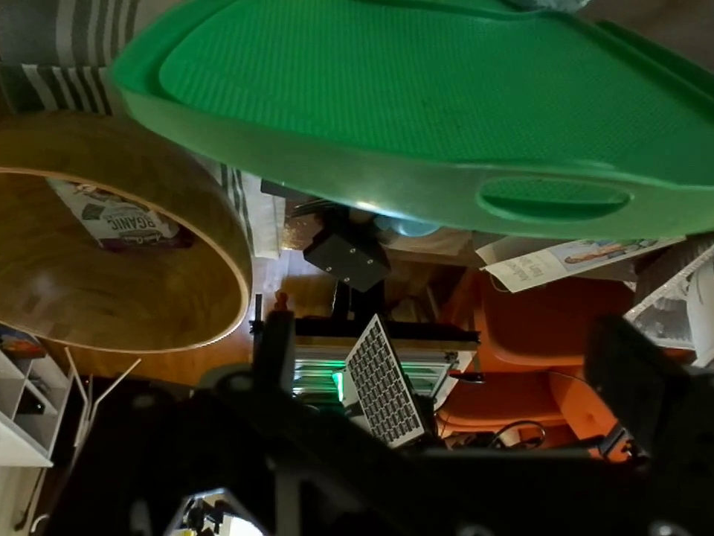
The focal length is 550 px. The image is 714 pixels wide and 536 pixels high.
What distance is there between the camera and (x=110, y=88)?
1.422 feet

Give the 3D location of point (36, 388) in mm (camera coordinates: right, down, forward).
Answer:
(-1839, 695, 3063)

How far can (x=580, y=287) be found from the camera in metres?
2.115

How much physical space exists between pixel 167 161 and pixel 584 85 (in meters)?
0.289

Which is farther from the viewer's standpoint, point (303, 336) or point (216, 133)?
point (303, 336)

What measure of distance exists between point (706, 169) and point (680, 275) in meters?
0.445

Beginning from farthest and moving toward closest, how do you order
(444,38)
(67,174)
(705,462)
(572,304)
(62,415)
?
(62,415), (572,304), (67,174), (444,38), (705,462)

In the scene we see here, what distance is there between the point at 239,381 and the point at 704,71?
11.19 inches

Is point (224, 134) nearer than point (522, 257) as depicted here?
Yes

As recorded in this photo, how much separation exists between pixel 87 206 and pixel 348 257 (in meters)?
0.268

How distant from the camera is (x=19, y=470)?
340.5 centimetres

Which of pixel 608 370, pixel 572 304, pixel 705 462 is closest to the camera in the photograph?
pixel 705 462

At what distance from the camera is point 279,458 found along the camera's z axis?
0.308ft

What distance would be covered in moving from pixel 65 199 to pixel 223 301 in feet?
0.558

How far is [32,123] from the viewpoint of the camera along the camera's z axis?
1.218 ft

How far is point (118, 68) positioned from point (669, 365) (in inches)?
7.31

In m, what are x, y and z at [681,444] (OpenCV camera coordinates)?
(0.053, 0.029, 0.091)

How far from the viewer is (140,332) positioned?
1.874 ft

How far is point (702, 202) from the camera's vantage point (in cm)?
18.2

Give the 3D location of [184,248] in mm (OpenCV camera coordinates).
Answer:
(-179, -20, 559)

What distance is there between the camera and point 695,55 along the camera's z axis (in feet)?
2.043

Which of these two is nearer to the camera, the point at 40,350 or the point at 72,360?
the point at 40,350

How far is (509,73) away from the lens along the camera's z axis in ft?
0.890
